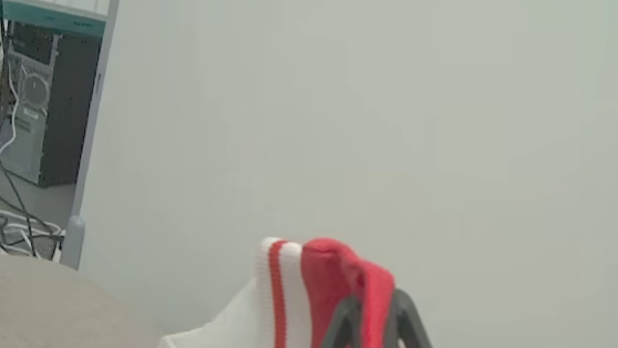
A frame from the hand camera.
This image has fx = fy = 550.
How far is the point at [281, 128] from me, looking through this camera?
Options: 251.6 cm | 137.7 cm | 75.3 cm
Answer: 75.3 cm
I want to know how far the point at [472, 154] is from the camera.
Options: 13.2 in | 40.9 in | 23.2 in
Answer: 23.2 in
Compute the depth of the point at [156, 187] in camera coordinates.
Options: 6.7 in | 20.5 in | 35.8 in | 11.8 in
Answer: 35.8 in
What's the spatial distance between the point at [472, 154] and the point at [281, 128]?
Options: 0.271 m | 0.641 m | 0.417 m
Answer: 0.271 m
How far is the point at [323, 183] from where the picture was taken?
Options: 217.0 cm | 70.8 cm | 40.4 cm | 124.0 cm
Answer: 70.8 cm
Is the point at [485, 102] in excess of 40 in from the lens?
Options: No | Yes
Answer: No
